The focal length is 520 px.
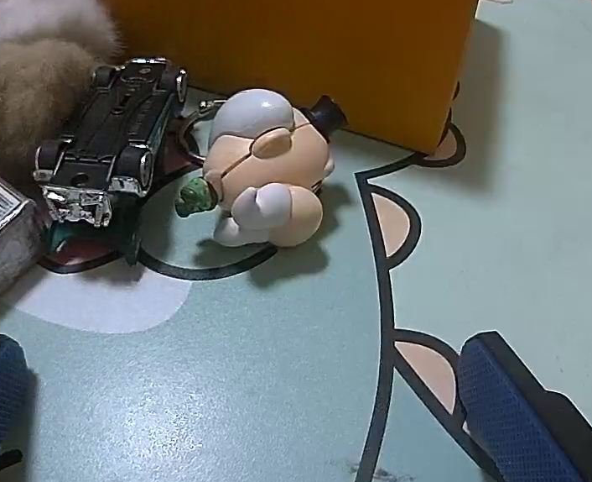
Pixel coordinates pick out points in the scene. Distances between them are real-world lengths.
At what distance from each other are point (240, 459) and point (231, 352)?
0.028 metres

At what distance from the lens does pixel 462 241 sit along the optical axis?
0.527 feet

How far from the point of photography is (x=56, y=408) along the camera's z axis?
115mm

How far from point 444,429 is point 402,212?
7.1 centimetres

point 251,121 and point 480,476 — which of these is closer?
point 480,476

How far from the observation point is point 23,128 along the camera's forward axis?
5.47 inches

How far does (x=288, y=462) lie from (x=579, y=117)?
197mm

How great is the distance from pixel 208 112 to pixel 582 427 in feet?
0.501

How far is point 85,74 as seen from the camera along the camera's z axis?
0.153 m

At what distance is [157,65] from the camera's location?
163mm

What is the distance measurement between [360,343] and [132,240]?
6.9 cm

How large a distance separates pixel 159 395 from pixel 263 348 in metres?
0.029

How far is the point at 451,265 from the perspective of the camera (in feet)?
0.506

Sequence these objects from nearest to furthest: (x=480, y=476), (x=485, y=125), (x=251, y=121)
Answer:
(x=480, y=476) → (x=251, y=121) → (x=485, y=125)

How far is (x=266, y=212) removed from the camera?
135 mm

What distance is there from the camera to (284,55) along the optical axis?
171mm

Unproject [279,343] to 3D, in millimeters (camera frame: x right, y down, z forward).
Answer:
(-4, 27, 134)

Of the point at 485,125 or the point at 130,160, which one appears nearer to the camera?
the point at 130,160

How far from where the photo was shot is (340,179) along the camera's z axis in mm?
172

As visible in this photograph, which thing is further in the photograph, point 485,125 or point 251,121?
point 485,125

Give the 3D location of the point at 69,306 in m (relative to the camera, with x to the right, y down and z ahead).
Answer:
(-0.061, 0.018, 0.132)

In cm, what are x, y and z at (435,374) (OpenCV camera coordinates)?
(3.7, 3.5, 13.2)

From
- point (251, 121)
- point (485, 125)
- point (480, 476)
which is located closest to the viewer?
point (480, 476)
